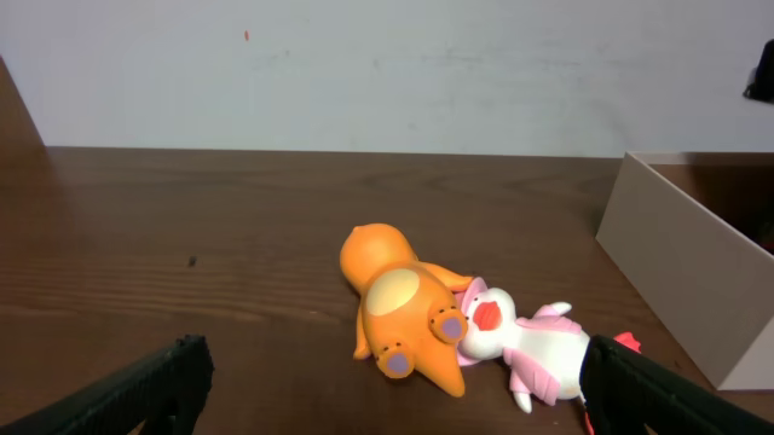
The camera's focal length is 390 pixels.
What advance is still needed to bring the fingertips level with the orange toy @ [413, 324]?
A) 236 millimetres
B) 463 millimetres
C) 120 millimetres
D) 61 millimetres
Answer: C) 120 millimetres
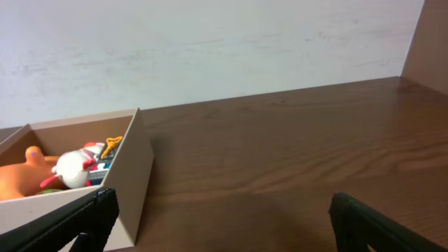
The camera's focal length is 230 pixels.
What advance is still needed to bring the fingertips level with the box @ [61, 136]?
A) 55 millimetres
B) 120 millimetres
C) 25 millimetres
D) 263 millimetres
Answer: D) 263 millimetres
